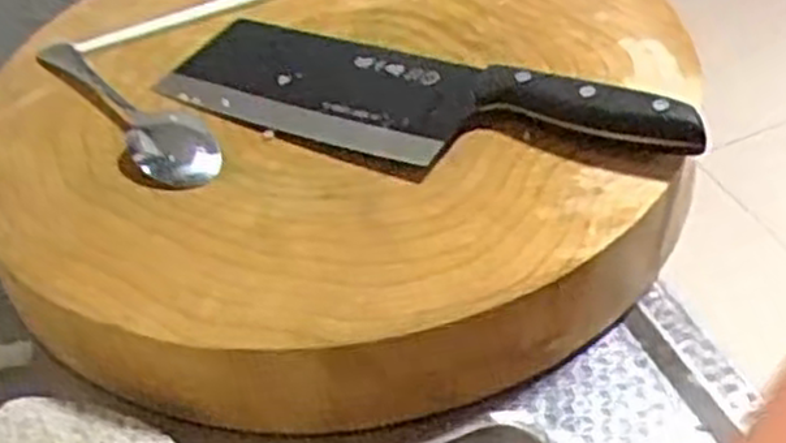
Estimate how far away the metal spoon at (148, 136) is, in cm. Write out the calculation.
Opposite edges: (68, 43), (198, 186)
Actual size parallel to the image plane ≈ 10.2 cm
Apparent size = √((198 - 68)² + (186 - 43)²) = 193 px
Focal length ≈ 990 px
Distance from the camera = focal length × actual size / apparent size = 990 × 10.2 / 193 = 52.3 cm
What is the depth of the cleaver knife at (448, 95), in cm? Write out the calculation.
Opposite edges: (184, 62), (702, 154)
Actual size parallel to the image plane ≈ 27.0 cm
Apparent size = √((702 - 184)² + (154 - 62)²) = 526 px
Distance from the camera = focal length × actual size / apparent size = 990 × 27.0 / 526 = 50.8 cm
